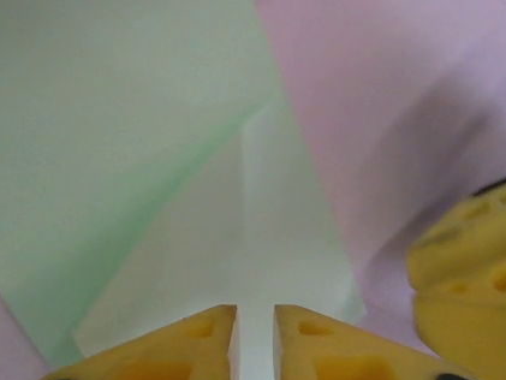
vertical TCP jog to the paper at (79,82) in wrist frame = 3.6 centimeters up.
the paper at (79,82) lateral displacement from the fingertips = 4.5 centimeters to the left.
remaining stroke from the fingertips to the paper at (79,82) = 4.6 centimeters.
